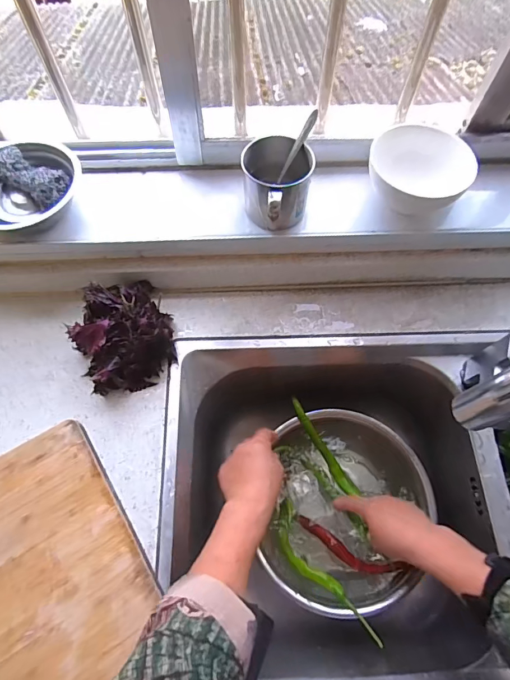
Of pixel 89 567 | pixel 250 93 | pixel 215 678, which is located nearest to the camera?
pixel 215 678

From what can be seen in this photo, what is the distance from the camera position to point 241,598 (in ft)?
1.154

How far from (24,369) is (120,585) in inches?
11.28

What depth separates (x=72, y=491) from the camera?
438 mm

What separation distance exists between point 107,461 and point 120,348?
13.2 centimetres

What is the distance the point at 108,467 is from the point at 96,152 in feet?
1.293

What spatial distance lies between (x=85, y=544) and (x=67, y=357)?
9.01 inches

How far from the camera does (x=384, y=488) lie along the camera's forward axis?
593 mm

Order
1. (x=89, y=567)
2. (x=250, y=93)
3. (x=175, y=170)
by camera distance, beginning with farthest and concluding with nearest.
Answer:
(x=250, y=93) → (x=175, y=170) → (x=89, y=567)

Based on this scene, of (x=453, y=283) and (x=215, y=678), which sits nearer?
(x=215, y=678)

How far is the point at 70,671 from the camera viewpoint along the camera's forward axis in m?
0.374

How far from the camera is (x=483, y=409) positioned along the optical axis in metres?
0.237

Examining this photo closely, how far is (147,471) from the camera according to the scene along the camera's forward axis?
46.6cm

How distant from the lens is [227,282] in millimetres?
556

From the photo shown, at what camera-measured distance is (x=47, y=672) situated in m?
0.373

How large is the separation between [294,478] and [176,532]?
20.1 cm

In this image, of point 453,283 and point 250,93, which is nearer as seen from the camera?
point 453,283

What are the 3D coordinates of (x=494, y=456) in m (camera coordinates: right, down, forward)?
(0.297, 0.144, 0.501)

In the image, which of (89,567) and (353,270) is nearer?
(89,567)

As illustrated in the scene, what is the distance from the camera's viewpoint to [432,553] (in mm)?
416

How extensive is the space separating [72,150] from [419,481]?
636 mm

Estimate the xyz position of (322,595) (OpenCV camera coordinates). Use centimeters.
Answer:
(8.7, 32.7, 51.8)

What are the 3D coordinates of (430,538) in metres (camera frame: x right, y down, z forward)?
(0.185, 0.210, 0.426)
